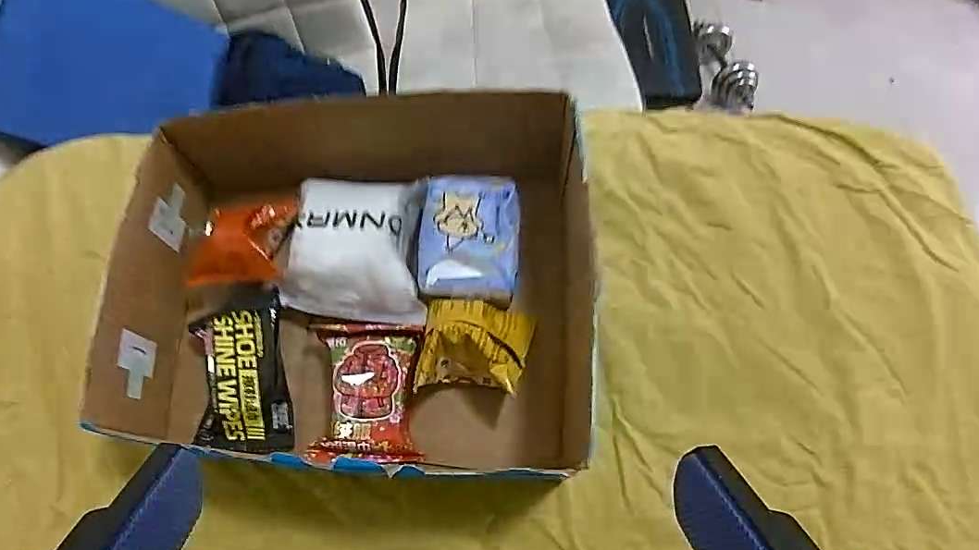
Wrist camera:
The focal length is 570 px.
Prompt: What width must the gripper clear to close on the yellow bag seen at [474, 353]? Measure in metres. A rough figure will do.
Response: around 0.07 m

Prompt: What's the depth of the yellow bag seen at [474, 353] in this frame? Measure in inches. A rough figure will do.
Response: around 15 in

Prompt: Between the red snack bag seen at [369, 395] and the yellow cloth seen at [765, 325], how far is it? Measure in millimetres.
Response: around 311 mm

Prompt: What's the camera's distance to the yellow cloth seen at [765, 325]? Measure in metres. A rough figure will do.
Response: around 0.40 m

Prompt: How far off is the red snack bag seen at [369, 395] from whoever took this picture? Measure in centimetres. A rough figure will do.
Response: around 39 cm

